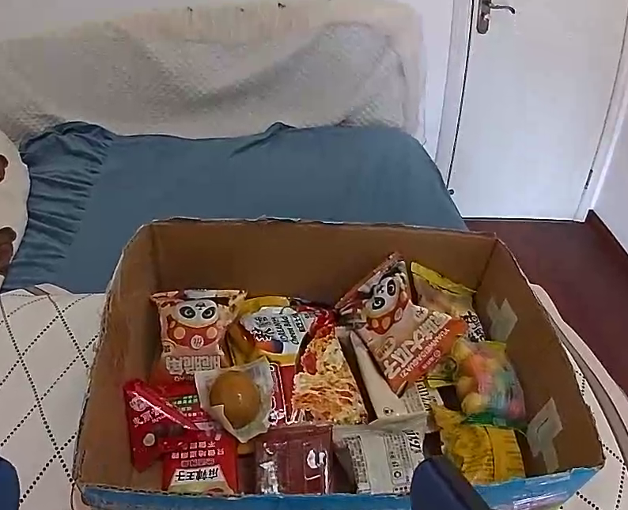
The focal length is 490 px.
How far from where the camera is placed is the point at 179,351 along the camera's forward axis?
357mm

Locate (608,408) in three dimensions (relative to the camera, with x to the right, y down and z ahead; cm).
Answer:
(30.8, 13.9, 40.7)

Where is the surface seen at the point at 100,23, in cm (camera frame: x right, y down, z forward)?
(-66.9, -80.8, 137.7)

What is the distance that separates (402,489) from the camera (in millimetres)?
297

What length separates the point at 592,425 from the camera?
28.4 centimetres

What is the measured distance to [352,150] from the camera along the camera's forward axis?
1500 mm

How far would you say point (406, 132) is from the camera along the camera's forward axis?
164.8 centimetres

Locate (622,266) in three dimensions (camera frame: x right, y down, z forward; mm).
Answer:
(1475, -1, 1953)

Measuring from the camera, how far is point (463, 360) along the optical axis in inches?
14.69

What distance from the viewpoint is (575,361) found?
46.3 centimetres

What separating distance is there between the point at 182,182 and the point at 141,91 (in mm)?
437

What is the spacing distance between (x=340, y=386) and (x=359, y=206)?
932mm

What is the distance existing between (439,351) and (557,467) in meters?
0.135

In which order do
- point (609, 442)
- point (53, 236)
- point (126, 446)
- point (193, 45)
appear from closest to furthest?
point (126, 446) < point (609, 442) < point (53, 236) < point (193, 45)

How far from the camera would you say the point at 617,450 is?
1.195 ft

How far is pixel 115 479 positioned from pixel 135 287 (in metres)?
0.152

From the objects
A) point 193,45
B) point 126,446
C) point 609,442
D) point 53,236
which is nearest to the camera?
point 126,446

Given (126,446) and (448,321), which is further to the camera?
(448,321)

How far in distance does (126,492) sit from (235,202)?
1091 mm

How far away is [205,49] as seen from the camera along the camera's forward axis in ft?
4.805

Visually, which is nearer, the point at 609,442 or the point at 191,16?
the point at 609,442

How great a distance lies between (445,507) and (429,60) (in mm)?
1805

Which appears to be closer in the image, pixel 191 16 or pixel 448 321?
pixel 448 321
